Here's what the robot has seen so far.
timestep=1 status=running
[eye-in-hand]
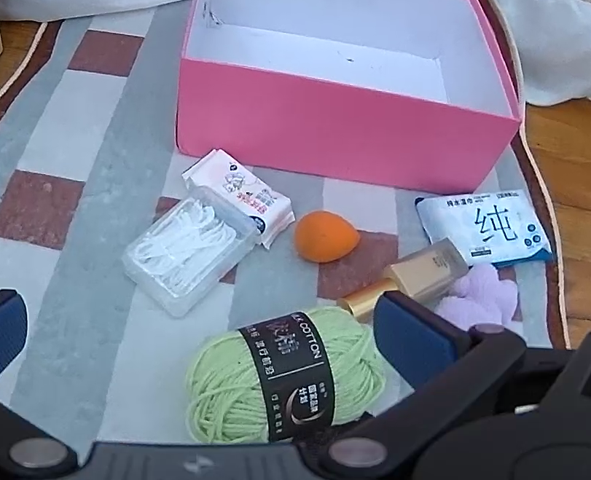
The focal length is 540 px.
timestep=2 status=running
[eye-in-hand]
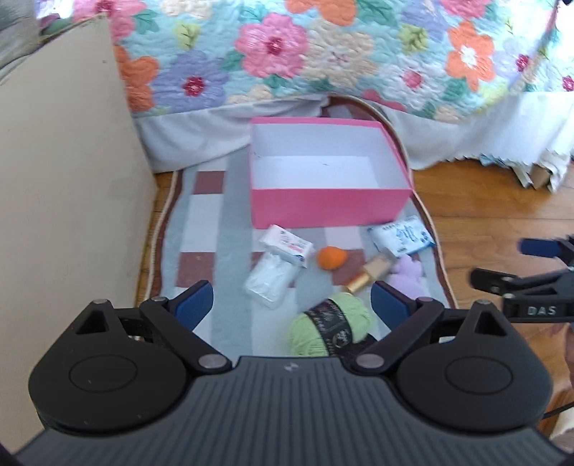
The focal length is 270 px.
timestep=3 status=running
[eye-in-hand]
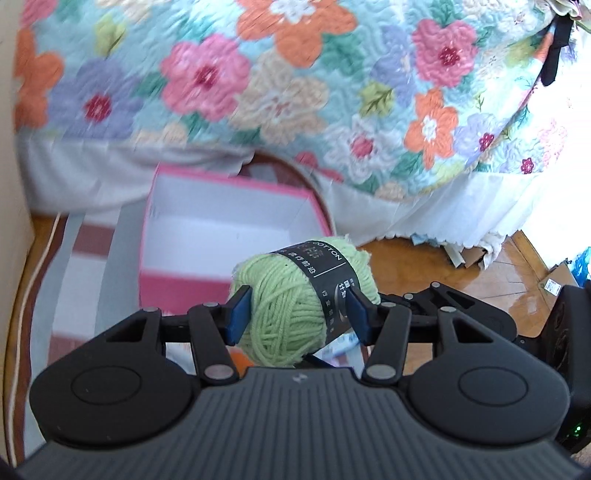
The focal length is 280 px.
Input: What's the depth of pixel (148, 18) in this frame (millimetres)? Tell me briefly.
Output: Roughly 277 mm.
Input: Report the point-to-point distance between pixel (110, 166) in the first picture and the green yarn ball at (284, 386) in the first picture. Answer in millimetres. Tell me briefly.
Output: Straight line: 246 mm.
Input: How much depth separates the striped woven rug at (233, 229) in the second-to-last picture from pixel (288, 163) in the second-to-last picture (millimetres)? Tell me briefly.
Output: Pixel (288, 163) in the second-to-last picture is 110 mm farther back.
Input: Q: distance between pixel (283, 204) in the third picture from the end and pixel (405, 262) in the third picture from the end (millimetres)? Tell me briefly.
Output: It comes to 107 mm.
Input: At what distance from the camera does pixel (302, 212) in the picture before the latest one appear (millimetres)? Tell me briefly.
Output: The camera is 461 mm from pixel (302, 212) in the picture before the latest one.
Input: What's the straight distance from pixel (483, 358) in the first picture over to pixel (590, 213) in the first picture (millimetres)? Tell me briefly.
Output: Estimated: 549 mm.
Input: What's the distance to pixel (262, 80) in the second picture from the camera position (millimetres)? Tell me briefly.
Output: Approximately 528 mm.
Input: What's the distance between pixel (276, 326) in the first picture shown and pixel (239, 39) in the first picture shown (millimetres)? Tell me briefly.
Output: I get 354 mm.
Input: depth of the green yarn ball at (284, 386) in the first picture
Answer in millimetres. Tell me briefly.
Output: Looks like 315 mm.
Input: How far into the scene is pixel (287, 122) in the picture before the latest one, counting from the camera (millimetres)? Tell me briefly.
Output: Pixel (287, 122) in the picture before the latest one sits about 534 mm away.
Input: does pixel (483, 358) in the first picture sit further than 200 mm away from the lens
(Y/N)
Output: N
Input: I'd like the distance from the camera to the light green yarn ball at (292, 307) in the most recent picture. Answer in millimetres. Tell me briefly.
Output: It's about 141 mm away.
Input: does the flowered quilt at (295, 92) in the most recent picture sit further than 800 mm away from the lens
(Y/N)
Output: N
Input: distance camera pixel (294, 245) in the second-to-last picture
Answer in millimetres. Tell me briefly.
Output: Depth: 455 mm.
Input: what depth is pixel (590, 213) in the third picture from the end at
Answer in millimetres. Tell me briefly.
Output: About 548 mm from the camera.
